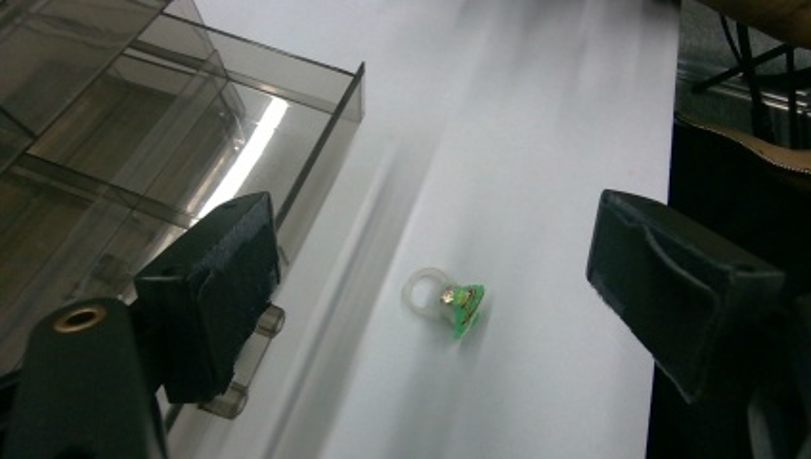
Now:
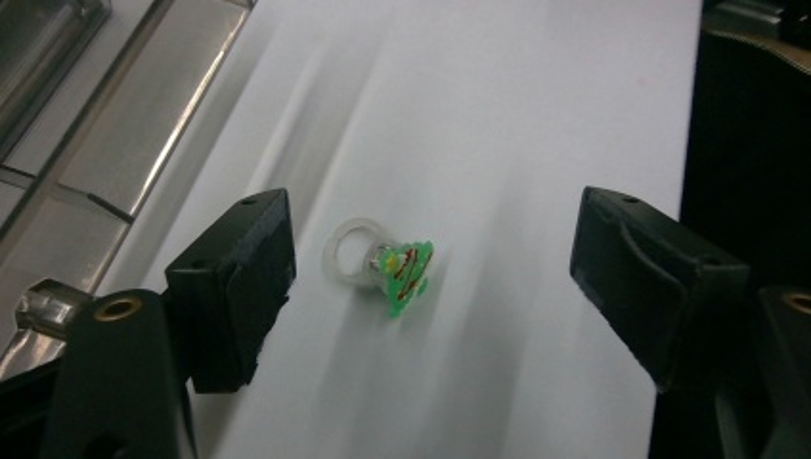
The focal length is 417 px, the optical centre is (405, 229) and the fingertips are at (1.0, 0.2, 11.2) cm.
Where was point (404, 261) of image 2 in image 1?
[468, 297]
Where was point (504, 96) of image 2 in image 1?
[530, 181]
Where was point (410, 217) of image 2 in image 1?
[465, 267]
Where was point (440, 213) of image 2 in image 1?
[487, 265]
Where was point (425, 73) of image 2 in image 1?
[471, 164]
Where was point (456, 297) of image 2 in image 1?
[500, 326]
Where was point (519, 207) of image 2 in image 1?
[543, 262]
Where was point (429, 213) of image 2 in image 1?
[479, 265]
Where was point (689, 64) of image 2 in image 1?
[667, 148]
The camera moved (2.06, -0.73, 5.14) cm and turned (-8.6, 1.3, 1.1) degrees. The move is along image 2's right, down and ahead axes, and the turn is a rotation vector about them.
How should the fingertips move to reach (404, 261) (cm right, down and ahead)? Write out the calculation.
Same point in image 1: (468, 297)
Lens distortion: small
Without the rotation = (468, 297) rotated by (8.6, -1.3, -1.1) degrees = (458, 233)
Disparity in x = 458 - 404 = 54 px
Pixels from centre = 458 - 405 = 53 px
Depth = (focal length × move right - pixels from centre × move ahead) / disparity = (417 × 2.06 - 53 × 5.14) / 54 = (859.02 - 272.42) / 54 = 586.6 / 54 = 10.9 cm
Right of the camera = (x - centre x) × depth / focal length = (404 - 405) × 10.9 / 417 = 0.0 cm
Down from the camera = (y - centre y) × depth / focal length = (261 - 229) × 10.9 / 417 = 0.8 cm
Offset = (right, down, depth) - fingertips = (0.0, 0.8, 10.9) - (1.0, 0.2, 11.2) = (-1.0, 0.6, -0.3) cm
Would the fingertips close on that exact spot? yes
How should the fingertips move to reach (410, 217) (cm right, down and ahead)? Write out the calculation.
Same point in image 1: (465, 267)
Lens distortion: small
Without the rotation = (465, 267) rotated by (8.6, -1.3, -1.1) degrees = (455, 203)
Disparity in x = 455 - 410 = 45 px
Pixels from centre = 455 - 405 = 50 px
Depth = (focal length × move right - pixels from centre × move ahead) / disparity = (417 × 2.06 - 50 × 5.14) / 45 = (859.02 - 257) / 45 = 602.02 / 45 = 13.4 cm
Right of the camera = (x - centre x) × depth / focal length = (410 - 405) × 13.4 / 417 = 0.2 cm
Down from the camera = (y - centre y) × depth / focal length = (217 - 229) × 13.4 / 417 = -0.4 cm
Offset = (right, down, depth) - fingertips = (0.2, -0.4, 13.4) - (1.0, 0.2, 11.2) = (-0.8, -0.6, 2.2) cm
Would the fingertips close on that exact spot? no
